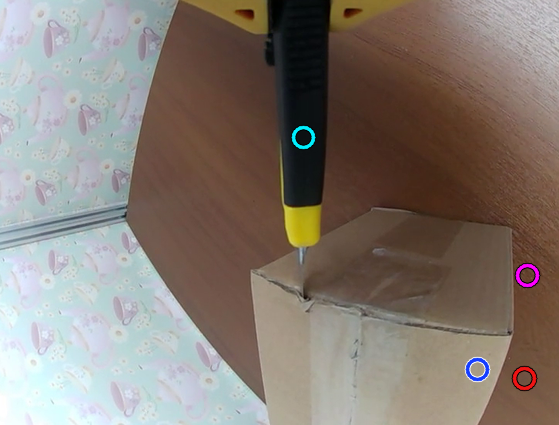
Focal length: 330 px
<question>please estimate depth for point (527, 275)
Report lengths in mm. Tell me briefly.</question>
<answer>Looks like 206 mm.</answer>
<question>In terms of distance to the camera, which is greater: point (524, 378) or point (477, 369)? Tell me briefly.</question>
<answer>Looks like point (524, 378).</answer>
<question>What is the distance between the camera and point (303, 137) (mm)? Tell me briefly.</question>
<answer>Looks like 87 mm.</answer>
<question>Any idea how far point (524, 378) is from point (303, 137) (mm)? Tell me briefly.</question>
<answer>About 325 mm.</answer>
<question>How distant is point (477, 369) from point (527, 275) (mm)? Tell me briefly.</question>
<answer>Looks like 157 mm.</answer>
